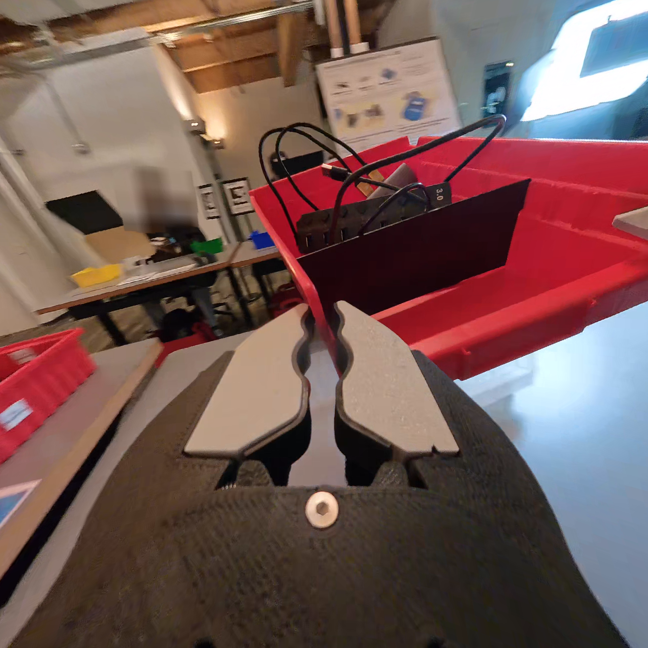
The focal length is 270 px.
Point x=469, y=101 from point x=274, y=39, distance? Measure in mm.
3578 millimeters

Point x=185, y=357 from point x=393, y=239, distance? Measure in mm.
685 millimeters

Point x=562, y=272 from point x=577, y=480, distance? Measure in mm.
243 millimeters

Find the distance between point x=393, y=239 and the camera. Measure in mm.
197 millimeters

I'm trying to figure out if point x=185, y=357 or point x=562, y=272 is closer to the camera. Which?
point x=562, y=272

